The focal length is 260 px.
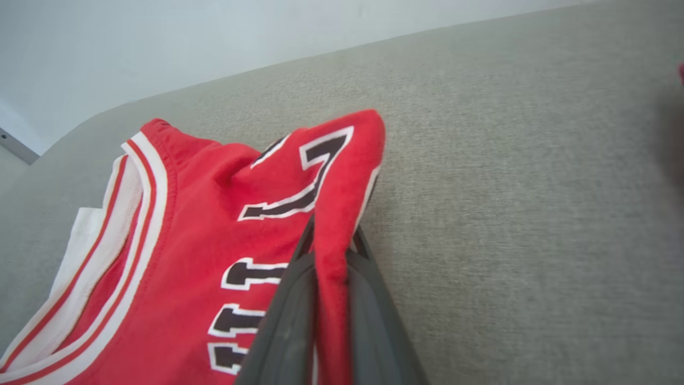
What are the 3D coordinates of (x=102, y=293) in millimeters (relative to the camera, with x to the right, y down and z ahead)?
(-150, 64, 160)

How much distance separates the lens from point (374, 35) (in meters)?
0.37

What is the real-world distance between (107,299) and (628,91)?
1.082 ft

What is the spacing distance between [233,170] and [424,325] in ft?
0.45

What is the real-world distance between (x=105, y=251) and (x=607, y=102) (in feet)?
1.06

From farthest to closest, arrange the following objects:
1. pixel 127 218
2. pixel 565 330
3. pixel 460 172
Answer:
pixel 127 218
pixel 460 172
pixel 565 330

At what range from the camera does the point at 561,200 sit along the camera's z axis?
0.11 metres

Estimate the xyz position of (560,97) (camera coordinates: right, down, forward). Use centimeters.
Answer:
(12.5, -5.4, 14.6)

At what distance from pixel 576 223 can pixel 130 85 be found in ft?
2.25

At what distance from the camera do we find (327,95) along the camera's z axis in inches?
8.09

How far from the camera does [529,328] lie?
0.09m

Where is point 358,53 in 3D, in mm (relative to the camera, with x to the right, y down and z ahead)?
(16, -123, 234)

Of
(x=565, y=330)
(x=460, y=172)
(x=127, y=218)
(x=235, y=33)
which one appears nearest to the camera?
(x=565, y=330)

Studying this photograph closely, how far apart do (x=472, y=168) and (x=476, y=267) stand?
51 mm

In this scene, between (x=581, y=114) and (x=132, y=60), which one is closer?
(x=581, y=114)

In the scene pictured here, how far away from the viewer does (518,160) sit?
0.13 metres

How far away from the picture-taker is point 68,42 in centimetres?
45.4

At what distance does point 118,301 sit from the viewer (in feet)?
0.49

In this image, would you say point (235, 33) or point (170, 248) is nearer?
point (170, 248)

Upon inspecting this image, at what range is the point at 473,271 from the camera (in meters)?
0.11

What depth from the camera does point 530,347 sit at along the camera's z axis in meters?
0.09

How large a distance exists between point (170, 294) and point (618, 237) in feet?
0.68

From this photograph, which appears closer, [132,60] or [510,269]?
[510,269]
